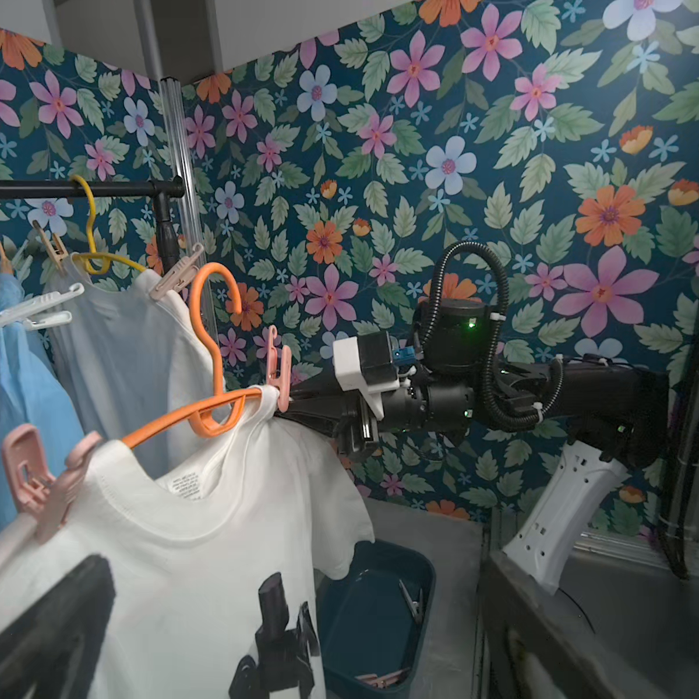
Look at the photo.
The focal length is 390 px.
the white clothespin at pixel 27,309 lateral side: left
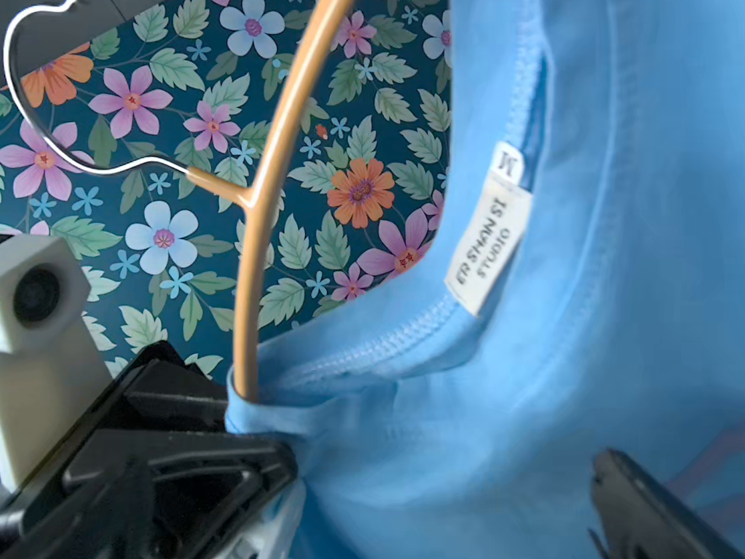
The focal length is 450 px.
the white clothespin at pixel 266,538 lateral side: left
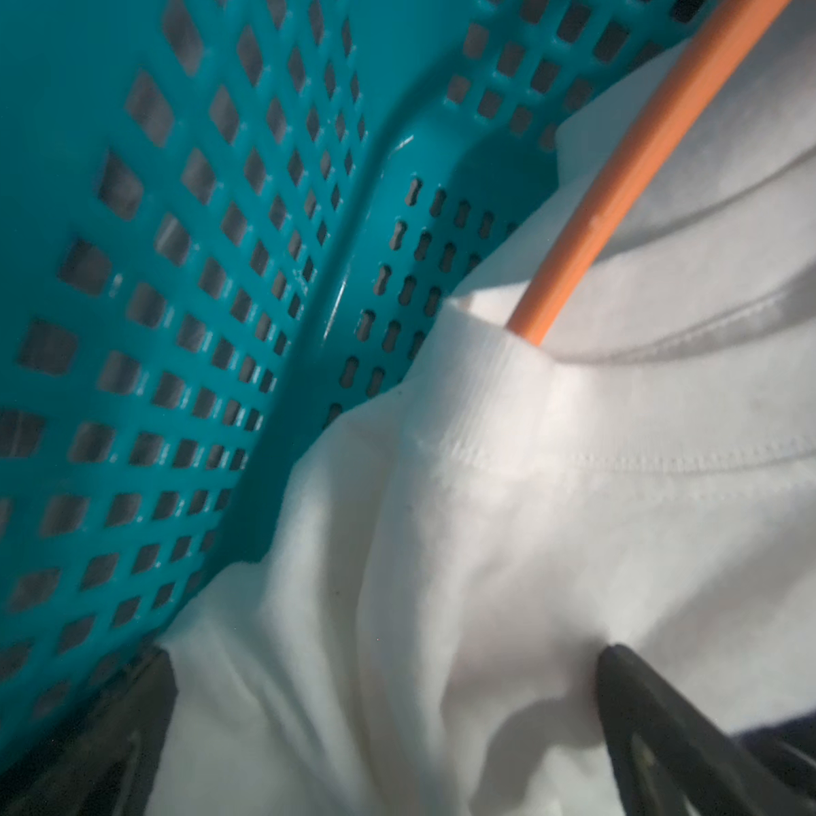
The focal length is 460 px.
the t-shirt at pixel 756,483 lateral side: right
